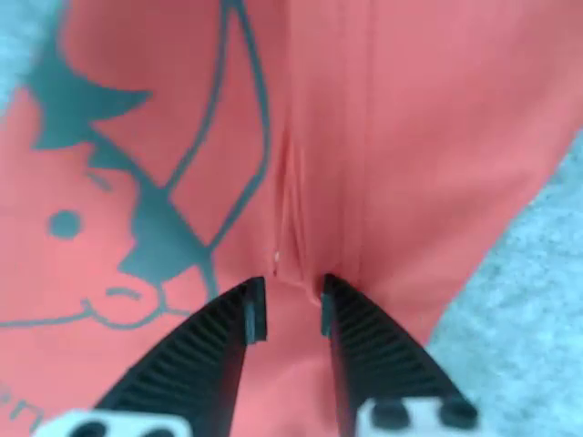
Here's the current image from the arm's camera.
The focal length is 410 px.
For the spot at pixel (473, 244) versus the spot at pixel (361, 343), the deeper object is the spot at pixel (473, 244).
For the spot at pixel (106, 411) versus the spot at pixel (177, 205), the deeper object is the spot at pixel (177, 205).
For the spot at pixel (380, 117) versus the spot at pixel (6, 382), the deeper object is the spot at pixel (6, 382).
